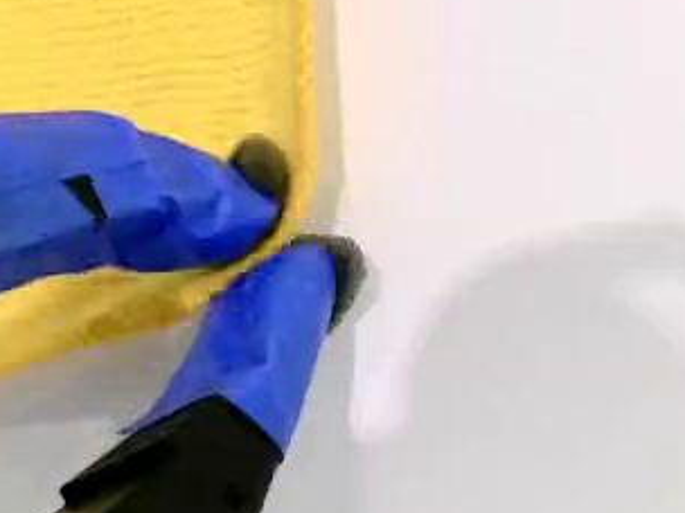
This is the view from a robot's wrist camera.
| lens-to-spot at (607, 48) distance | 14.4 centimetres |
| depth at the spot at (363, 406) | 16.6 centimetres |
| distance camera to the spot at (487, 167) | 15.2 centimetres |
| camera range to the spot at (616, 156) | 14.6 centimetres |
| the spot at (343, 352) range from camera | 16.5 centimetres |
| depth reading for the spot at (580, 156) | 14.8 centimetres |
